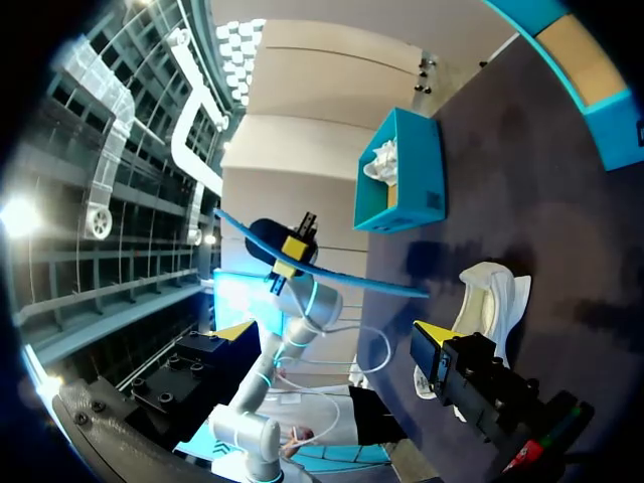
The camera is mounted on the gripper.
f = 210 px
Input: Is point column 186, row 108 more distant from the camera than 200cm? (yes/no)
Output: Yes
